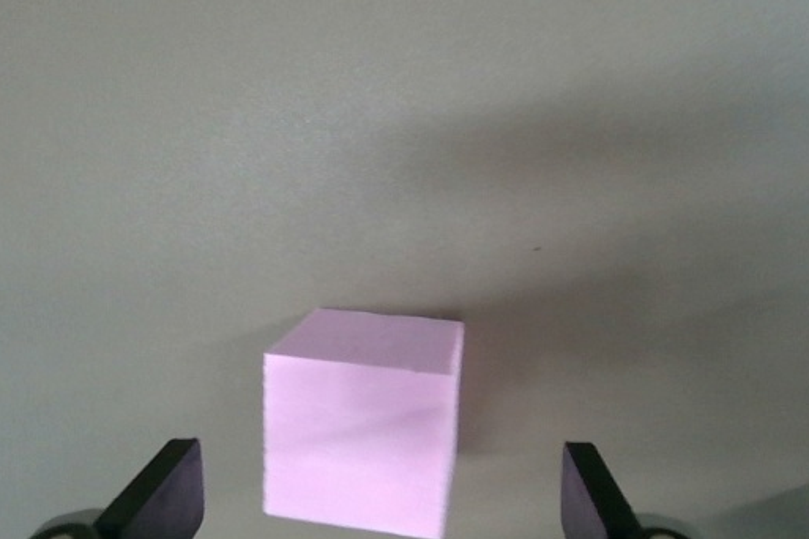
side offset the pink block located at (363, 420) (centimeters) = left 0.8
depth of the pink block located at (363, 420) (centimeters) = 20.2
